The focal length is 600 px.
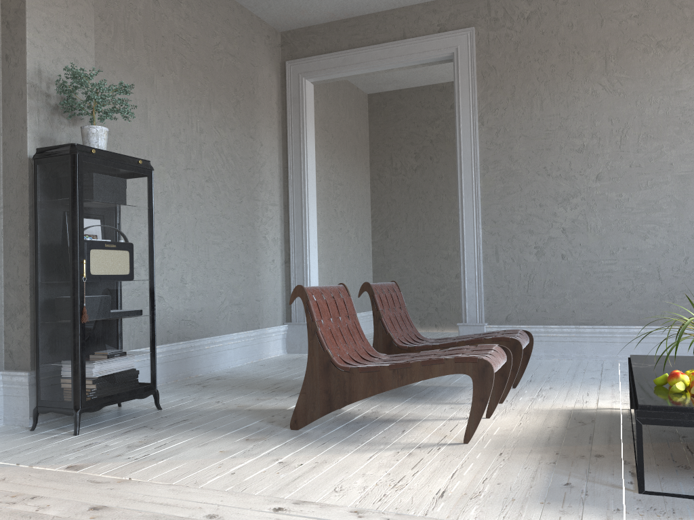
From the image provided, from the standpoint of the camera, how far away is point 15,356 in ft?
10.7

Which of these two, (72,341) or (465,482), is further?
(72,341)

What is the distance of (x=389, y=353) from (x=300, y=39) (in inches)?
150

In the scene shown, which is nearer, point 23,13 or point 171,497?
point 171,497

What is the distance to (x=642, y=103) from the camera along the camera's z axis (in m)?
4.90

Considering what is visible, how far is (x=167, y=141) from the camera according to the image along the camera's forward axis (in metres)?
4.56

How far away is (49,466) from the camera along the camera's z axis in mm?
2466

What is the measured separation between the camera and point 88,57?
144 inches

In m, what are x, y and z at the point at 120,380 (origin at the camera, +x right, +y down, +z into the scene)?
(-1.36, 0.66, 3.25)

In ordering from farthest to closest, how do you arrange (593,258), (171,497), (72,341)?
(593,258), (72,341), (171,497)

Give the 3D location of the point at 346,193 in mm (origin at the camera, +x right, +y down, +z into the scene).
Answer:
(-332, -836, 7599)

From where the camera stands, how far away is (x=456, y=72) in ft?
17.9

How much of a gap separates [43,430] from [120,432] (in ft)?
1.47

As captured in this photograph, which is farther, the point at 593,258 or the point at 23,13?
the point at 593,258

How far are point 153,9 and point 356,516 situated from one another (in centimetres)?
406

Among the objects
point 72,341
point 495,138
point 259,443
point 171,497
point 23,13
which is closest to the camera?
point 171,497

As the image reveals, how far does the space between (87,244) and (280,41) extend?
3.83 metres

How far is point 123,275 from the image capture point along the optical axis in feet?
10.8

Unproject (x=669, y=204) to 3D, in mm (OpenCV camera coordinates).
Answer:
(2379, -448, 4808)

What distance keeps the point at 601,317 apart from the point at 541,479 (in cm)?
313

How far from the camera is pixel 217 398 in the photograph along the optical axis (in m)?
3.81

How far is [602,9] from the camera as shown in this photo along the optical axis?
502 centimetres

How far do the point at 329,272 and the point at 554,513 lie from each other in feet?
17.6
